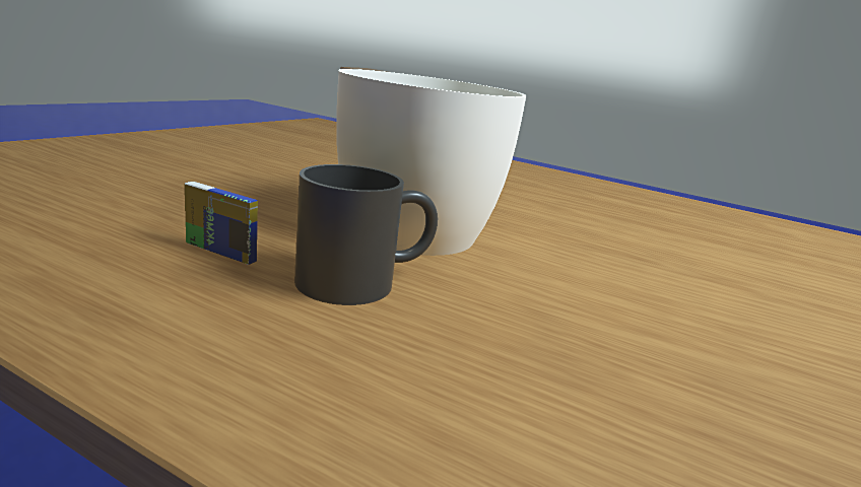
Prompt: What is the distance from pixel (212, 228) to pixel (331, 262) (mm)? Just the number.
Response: 127

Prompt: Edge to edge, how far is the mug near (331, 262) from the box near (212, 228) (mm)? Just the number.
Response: 39

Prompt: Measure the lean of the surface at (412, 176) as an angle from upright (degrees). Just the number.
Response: 8

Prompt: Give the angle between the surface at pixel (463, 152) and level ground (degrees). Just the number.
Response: 86

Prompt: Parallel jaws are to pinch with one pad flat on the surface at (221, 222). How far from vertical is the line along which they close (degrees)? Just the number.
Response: 90

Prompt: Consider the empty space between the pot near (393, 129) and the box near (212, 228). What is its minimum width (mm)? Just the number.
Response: 94

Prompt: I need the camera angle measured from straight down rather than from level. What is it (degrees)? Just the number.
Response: 70

